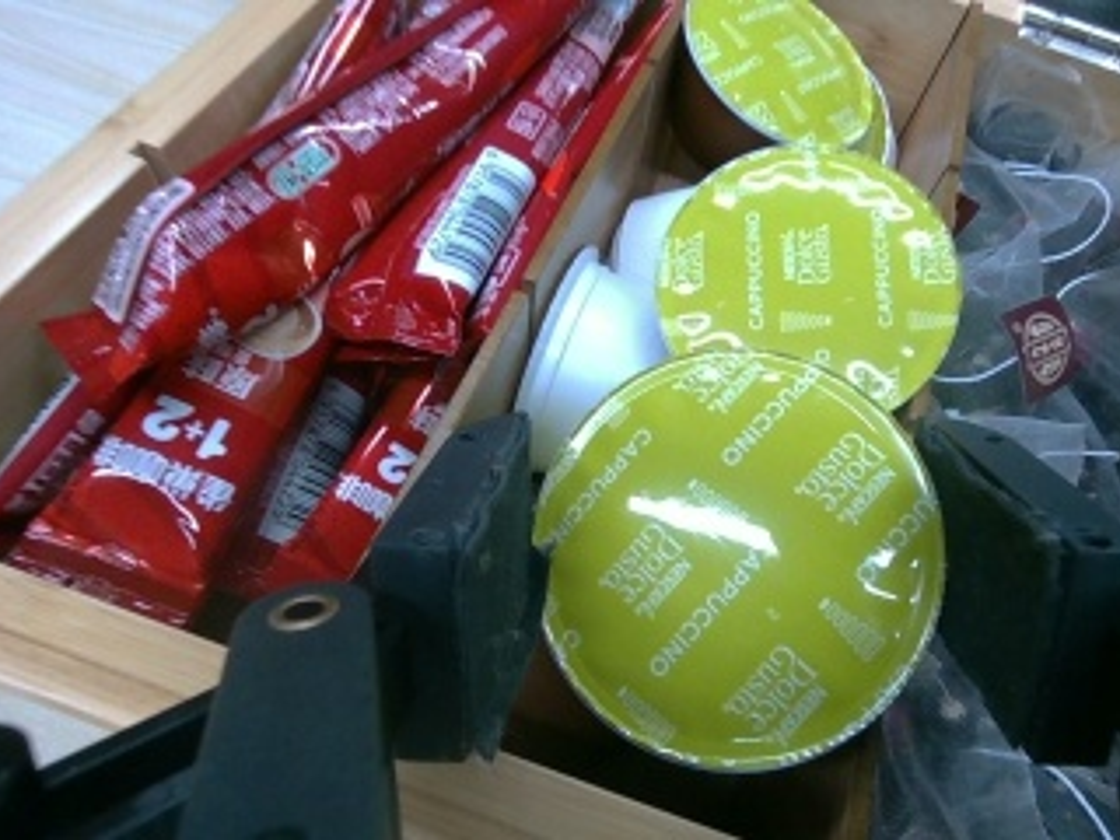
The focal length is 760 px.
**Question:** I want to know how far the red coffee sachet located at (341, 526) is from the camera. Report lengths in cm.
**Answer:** 13.1 centimeters

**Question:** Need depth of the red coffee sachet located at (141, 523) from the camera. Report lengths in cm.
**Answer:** 11.7 centimeters

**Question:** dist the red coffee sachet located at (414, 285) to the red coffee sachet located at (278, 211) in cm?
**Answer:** 2.5 centimeters

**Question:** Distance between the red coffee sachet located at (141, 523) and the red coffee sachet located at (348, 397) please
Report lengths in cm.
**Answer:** 4.6 centimeters

